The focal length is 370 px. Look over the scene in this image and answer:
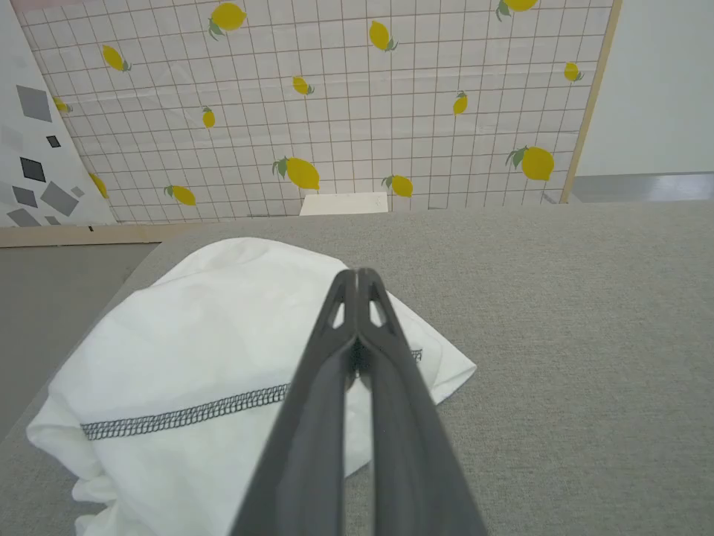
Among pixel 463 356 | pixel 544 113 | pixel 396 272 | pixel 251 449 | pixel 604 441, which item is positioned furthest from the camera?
pixel 544 113

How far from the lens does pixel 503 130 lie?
87.7cm

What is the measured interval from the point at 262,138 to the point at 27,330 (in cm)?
77.1

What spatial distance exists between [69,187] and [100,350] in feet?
3.521

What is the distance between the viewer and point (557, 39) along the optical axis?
754 mm

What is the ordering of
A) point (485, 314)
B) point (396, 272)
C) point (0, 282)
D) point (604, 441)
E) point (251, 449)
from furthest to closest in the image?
point (0, 282)
point (396, 272)
point (485, 314)
point (604, 441)
point (251, 449)

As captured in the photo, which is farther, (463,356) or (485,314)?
(485,314)

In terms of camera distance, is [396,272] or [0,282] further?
[0,282]

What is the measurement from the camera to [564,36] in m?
0.750

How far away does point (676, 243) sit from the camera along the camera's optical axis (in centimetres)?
37.0

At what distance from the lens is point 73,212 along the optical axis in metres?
1.047

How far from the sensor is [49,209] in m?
1.041

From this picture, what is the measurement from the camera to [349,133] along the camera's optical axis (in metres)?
0.892

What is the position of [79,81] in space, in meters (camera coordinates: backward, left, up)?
(-0.809, 0.663, 0.445)

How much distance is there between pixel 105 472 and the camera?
0.188 metres

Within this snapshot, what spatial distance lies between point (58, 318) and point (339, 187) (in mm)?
808

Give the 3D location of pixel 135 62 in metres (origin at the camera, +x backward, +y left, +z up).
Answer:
(-0.788, 0.507, 0.471)

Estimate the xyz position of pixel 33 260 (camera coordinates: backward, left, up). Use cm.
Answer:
(-109.9, 103.3, 2.1)

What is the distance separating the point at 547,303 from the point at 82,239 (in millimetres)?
1314

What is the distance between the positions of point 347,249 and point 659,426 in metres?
0.289

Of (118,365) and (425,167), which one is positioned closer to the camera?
(118,365)

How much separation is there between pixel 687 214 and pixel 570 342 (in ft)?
0.942

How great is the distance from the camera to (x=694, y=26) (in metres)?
0.885
